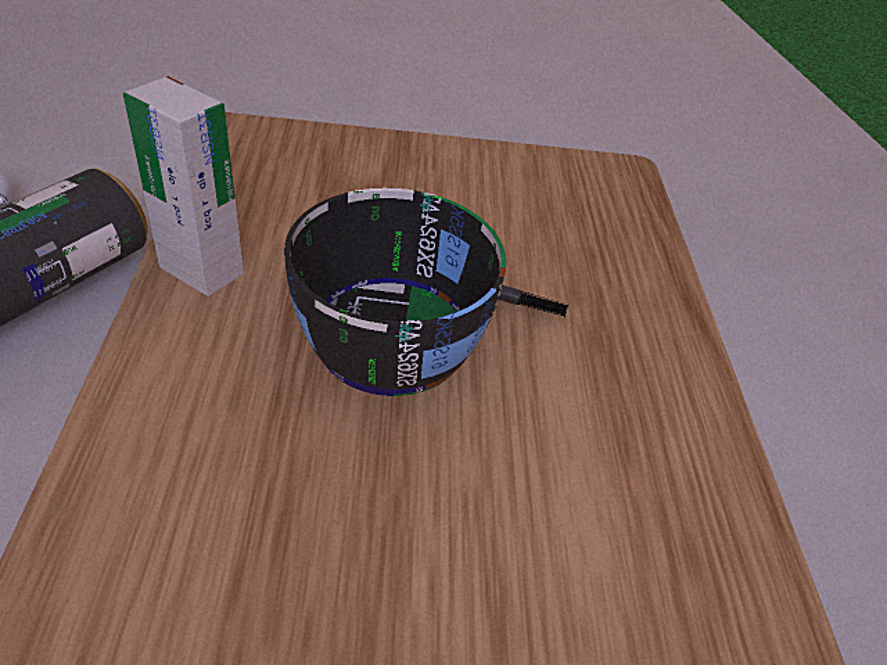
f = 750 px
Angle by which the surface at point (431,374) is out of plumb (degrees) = 17
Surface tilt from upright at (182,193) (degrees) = 0
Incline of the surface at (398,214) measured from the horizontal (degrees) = 85
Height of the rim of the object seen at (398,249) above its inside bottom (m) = 0.060
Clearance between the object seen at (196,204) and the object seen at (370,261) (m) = 0.048
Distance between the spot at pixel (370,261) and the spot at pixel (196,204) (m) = 0.103
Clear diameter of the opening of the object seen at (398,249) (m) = 0.110
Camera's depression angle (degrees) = 44
